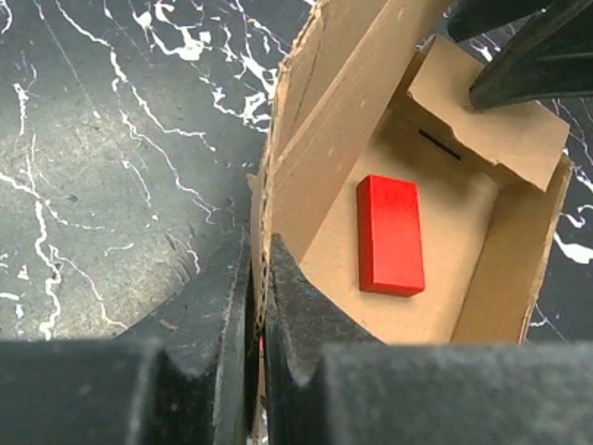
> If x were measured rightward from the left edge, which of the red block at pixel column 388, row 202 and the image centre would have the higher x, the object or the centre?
the object
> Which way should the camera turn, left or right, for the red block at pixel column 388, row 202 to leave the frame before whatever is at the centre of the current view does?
left
